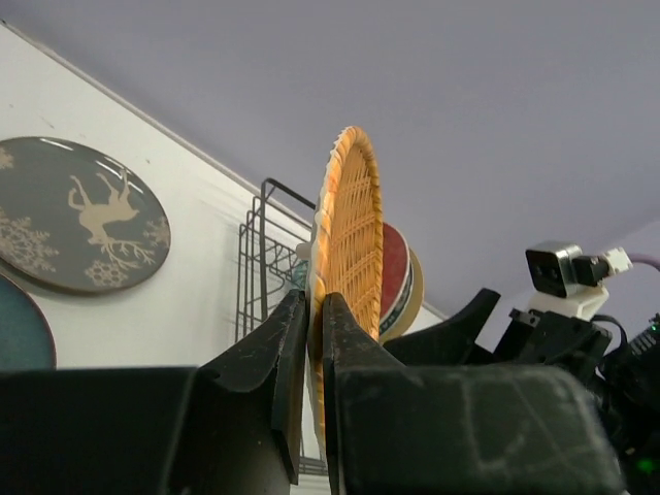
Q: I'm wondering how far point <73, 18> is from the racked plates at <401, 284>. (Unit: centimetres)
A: 60.7
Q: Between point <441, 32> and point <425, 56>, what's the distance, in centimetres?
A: 4.0
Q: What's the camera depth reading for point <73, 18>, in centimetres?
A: 58.2
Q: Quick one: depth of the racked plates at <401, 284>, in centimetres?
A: 52.5
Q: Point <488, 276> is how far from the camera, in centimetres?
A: 102.1
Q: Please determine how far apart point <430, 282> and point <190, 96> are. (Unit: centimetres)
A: 69.3
